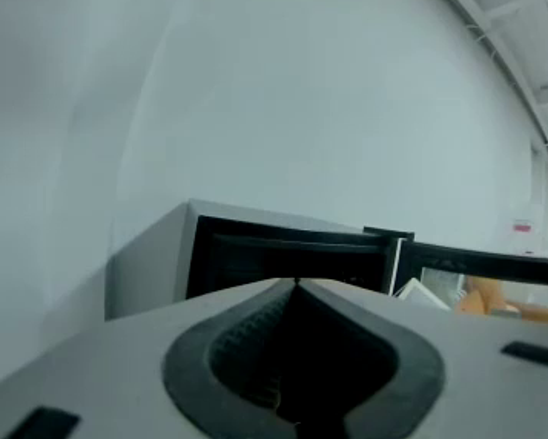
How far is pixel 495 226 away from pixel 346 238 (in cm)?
194.8

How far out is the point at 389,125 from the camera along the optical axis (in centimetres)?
86.1

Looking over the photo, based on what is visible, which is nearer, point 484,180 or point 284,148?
point 284,148

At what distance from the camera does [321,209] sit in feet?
2.54

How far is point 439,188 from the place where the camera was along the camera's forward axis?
105.4 cm

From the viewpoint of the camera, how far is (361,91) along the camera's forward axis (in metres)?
0.78

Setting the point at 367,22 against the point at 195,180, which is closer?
the point at 195,180

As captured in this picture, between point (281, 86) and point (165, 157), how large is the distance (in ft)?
1.38

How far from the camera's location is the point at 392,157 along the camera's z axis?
88.5cm

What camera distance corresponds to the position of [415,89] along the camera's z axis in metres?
0.91

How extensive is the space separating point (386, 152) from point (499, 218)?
158.8cm

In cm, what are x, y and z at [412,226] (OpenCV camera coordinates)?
(63.5, 5.6, 98.7)

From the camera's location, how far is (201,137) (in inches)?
23.06

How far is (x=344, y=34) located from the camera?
0.72m

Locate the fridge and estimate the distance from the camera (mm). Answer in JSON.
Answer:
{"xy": [260, 252], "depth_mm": 340}

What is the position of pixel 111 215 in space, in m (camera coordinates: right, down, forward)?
(-0.380, 0.007, 0.496)

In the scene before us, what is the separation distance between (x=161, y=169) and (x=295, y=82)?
0.50 meters
